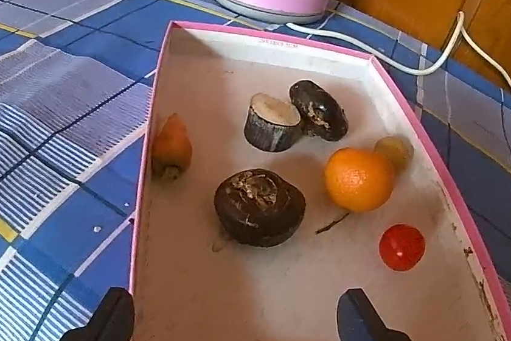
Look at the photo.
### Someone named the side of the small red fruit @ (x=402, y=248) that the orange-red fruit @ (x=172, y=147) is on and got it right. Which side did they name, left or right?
left

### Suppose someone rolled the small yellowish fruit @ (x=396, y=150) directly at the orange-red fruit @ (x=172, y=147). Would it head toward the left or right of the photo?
left

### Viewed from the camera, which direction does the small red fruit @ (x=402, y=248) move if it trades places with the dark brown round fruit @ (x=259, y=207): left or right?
left

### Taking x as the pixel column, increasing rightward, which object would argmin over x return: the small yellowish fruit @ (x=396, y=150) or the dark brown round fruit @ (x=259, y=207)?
the dark brown round fruit

